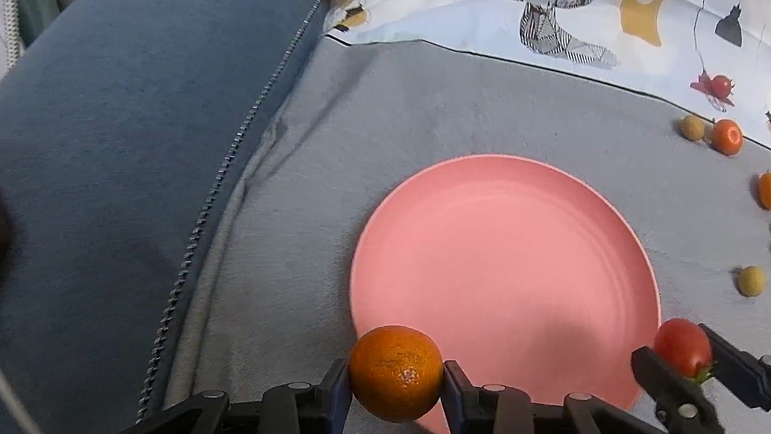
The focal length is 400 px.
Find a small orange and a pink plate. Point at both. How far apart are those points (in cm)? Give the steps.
Small orange: pixel (395, 363), depth ≈ 12.6 cm
Pink plate: pixel (502, 257), depth ≈ 25.5 cm
Offset across the image ≈ 7.9 cm
Depth offset = 25.5 - 12.6 = 12.9 cm
Distance = √(offset across the image² + depth offset²) = √(7.9² + 12.9²) = 15.1 cm
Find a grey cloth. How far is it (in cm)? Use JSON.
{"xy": [369, 115], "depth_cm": 31.2}
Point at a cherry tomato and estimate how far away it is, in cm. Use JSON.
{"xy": [681, 344], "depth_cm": 14.0}
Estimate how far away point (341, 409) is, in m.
0.109
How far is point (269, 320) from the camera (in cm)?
23.4
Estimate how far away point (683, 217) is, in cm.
28.1
